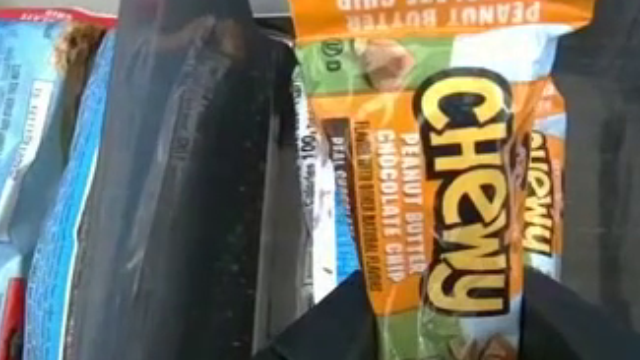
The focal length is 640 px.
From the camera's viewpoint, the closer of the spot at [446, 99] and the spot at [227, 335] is the spot at [446, 99].
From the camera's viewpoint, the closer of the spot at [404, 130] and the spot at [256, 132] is the spot at [404, 130].
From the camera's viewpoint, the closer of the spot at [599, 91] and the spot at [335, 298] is the spot at [335, 298].
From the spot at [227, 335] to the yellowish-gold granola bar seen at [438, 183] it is 10.7 cm.
